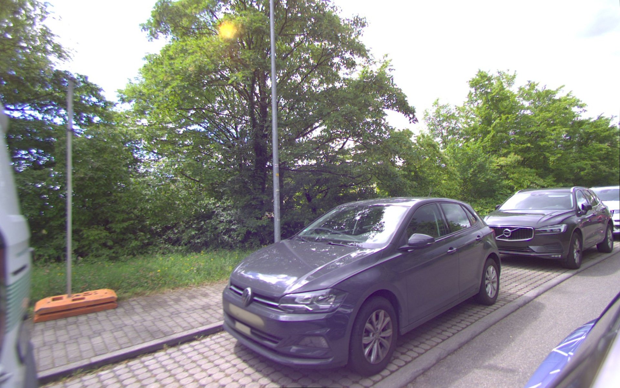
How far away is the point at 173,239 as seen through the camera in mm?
9889

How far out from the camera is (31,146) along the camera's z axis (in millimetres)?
9337

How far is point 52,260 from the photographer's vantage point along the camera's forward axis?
25.1ft

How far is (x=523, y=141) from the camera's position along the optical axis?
21.6 m

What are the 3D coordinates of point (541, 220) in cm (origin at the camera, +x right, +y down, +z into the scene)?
(461, 57, 628)

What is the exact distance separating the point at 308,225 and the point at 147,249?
6.93m

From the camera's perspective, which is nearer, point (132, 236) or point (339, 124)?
point (339, 124)

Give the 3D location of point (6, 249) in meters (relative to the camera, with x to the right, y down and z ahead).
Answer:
(-7.11, 1.36, 7.62)

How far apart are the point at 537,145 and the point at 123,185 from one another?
80.0 feet

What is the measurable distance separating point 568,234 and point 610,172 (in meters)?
23.8

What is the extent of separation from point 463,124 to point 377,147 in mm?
17377

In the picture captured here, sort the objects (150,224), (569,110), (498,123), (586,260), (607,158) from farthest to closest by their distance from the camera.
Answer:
(607,158) → (569,110) → (498,123) → (150,224) → (586,260)

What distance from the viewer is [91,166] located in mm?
7849

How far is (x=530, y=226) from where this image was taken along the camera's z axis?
6427mm

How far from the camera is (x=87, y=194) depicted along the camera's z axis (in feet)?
26.0

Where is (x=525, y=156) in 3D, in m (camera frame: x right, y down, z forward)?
(14.96, -2.20, 21.85)

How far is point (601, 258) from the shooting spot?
23.3 feet

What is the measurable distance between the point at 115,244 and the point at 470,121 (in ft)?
74.5

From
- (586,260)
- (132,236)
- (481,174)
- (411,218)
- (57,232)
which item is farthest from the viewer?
(481,174)

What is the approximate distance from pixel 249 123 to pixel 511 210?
767cm

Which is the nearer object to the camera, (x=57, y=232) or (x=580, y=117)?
(x=57, y=232)

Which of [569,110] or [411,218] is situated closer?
[411,218]

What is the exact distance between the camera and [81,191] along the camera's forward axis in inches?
309
